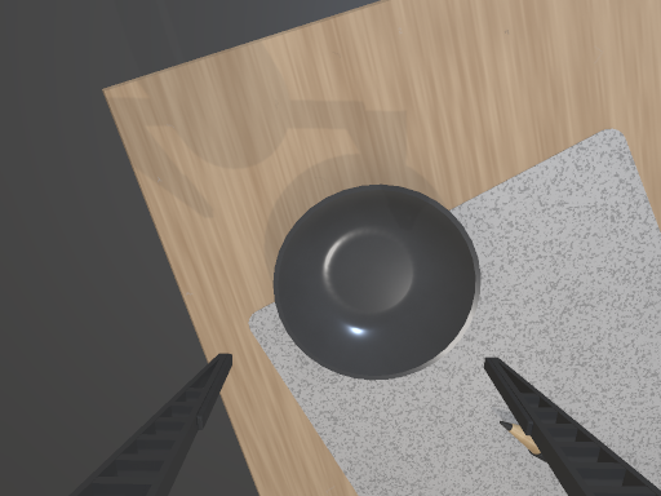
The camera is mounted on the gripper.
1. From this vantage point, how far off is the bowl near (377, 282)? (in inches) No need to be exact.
10 inches
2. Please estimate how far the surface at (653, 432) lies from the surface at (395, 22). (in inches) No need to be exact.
13 inches
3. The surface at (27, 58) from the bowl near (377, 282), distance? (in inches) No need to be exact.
51 inches
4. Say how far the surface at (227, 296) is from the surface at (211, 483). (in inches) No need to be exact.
57 inches
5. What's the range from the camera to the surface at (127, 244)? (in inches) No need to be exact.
47 inches
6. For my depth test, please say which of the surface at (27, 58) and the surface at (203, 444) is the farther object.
the surface at (203, 444)
